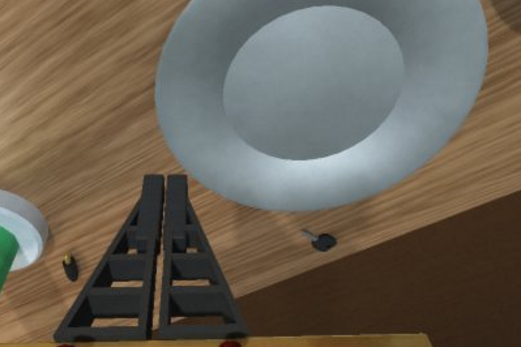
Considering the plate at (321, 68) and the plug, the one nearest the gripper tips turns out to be the plate.
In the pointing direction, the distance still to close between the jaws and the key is 6 in.
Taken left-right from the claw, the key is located 5 in right.
